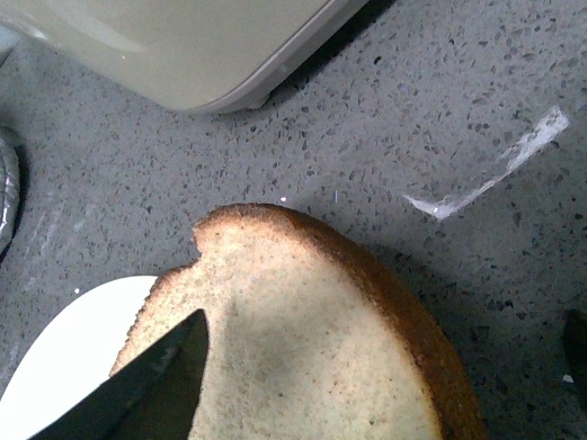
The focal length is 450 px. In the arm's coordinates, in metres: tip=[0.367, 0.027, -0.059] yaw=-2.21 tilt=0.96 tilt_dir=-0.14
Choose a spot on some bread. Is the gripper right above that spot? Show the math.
Bread: at (337, 385)
Spot straight below the gripper: (377, 322)
Gap right in the picture ≈ -0.002 m
Gap up in the picture ≈ -0.013 m
Picture right, in the arm's axes = (cos(yaw), sin(yaw)) = (cos(-2.21), sin(-2.21)) = (-0.597, -0.803)
Picture up, in the arm's axes = (-sin(yaw), cos(yaw)) = (0.803, -0.597)
Move = gap right * picture right + gap up * picture up = -0.002 * (-0.597, -0.803) + (-0.013) * (0.803, -0.597) = (-0.009, 0.009) m
Goal = tip + move = (0.367, 0.027) + (-0.009, 0.009) = (0.358, 0.036) m
Length of the move = sqrt((-0.009)^2 + 0.009^2) = 0.013 m
Lined up (within 0.02 m)? 0.013 < 0.02, so yes
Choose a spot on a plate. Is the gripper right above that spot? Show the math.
Plate: at (69, 360)
Spot straight below the gripper: (377, 322)
Gap right in the picture ≈ -0.144 m
Gap up in the picture ≈ -0.012 m
Picture right, in the arm's axes = (cos(yaw), sin(yaw)) = (cos(-2.21), sin(-2.21)) = (-0.597, -0.803)
Picture up, in the arm's axes = (-sin(yaw), cos(yaw)) = (0.803, -0.597)
Move = gap right * picture right + gap up * picture up = -0.144 * (-0.597, -0.803) + (-0.012) * (0.803, -0.597) = (0.076, 0.123) m
Goal = tip + move = (0.367, 0.027) + (0.076, 0.123) = (0.443, 0.150) m
Length of the move = sqrt(0.076^2 + 0.123^2) = 0.145 m
Lined up (within 0.02 m)? 0.145 >= 0.02, so no
